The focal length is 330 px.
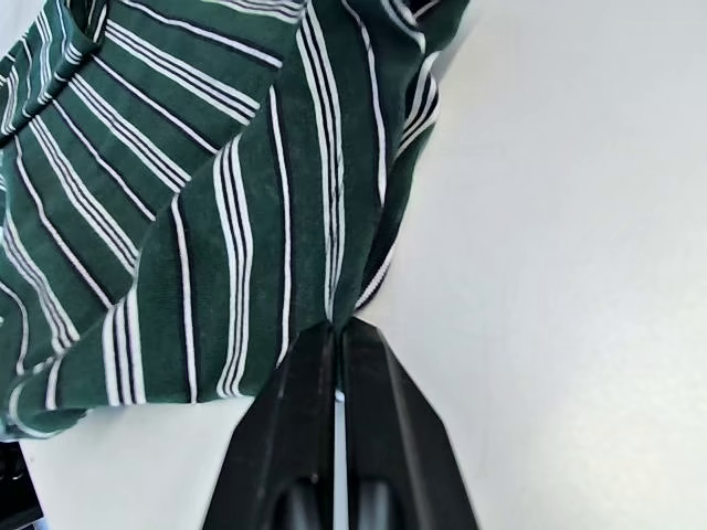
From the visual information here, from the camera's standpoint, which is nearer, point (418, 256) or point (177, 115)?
point (418, 256)

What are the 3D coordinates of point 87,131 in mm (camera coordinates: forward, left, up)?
(220, 174, 103)

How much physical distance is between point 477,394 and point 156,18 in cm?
27.3

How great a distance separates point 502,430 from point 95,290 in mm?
206

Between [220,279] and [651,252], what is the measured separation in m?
0.141

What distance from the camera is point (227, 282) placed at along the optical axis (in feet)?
0.422

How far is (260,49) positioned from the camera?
16.4 centimetres

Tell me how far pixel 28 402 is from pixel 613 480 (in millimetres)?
211

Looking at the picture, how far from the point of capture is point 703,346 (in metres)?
0.088

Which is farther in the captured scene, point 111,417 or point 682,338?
point 111,417

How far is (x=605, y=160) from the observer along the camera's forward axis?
10.5 centimetres

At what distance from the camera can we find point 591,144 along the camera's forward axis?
4.24 inches

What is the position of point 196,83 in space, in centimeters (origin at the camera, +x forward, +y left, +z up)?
(17.8, 8.2, 10.9)

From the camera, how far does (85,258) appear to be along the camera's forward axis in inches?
7.55

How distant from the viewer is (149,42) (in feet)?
0.667

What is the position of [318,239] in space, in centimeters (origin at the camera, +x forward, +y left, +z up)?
(12.0, 1.2, 1.8)

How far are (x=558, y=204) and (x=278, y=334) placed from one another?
10.3cm

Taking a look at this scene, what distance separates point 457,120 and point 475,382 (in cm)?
9.4

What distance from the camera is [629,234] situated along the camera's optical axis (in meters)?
0.100

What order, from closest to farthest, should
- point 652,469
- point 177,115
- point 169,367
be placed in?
point 652,469 < point 169,367 < point 177,115

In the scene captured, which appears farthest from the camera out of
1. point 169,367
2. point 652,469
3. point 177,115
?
point 177,115

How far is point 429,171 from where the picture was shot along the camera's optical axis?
0.121 meters

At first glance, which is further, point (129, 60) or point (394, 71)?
point (129, 60)
